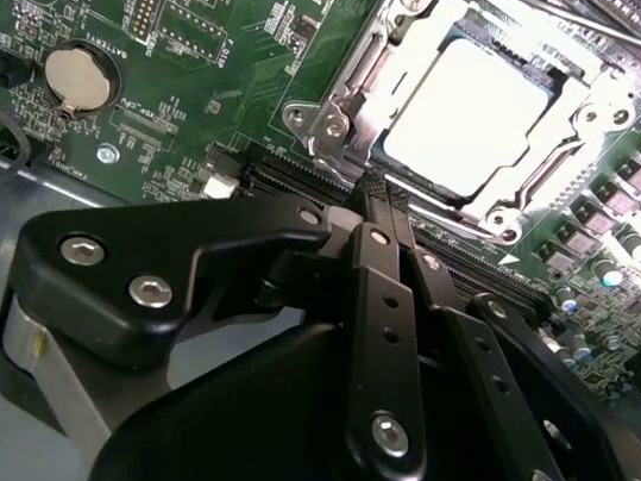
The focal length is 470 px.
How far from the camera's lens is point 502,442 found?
6.9 centimetres

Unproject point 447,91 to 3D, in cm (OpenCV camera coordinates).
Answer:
(4.0, -4.6, 14.4)

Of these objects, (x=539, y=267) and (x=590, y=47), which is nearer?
(x=590, y=47)

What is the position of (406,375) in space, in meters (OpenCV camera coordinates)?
(0.014, 0.021, 0.074)

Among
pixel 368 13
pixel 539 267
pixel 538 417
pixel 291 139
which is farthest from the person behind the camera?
pixel 539 267

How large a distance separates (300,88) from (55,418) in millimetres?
115

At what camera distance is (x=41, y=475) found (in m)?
0.258

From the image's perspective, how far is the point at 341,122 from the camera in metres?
0.154

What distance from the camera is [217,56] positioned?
0.151 m

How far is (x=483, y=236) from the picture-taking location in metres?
0.180

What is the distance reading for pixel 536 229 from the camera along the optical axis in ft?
0.592

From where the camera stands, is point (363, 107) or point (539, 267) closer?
point (363, 107)

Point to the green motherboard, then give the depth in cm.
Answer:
(199, 85), 15.6 cm

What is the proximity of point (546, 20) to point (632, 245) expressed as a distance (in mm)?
94

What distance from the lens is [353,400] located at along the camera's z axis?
0.214ft

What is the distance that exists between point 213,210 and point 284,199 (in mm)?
21

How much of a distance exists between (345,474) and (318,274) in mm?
55

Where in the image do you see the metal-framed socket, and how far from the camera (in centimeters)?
(324, 126), 15.6 centimeters

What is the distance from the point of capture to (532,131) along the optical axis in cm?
15.2
